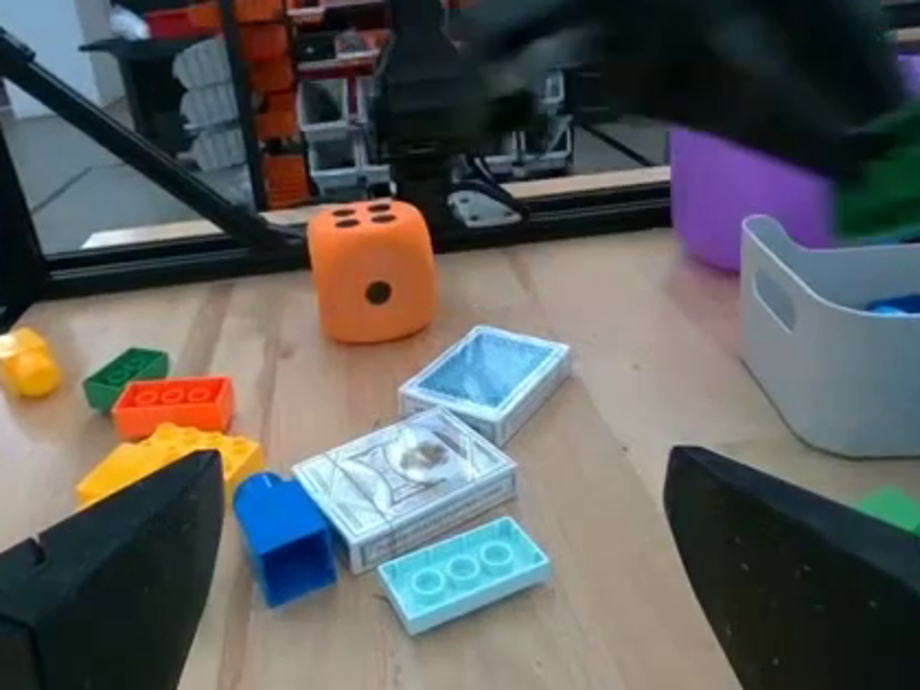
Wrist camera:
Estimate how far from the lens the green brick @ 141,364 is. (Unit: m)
Around 0.454 m.
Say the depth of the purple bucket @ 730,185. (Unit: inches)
I'd estimate 19.3 in.
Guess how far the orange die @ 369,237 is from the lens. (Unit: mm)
Depth: 451 mm.
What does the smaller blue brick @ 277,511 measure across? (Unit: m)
I'd put it at 0.032 m.
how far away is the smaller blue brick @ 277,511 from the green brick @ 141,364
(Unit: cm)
My estimate is 19.4 cm.
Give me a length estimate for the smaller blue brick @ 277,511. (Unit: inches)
Somewhere around 2.2 in.
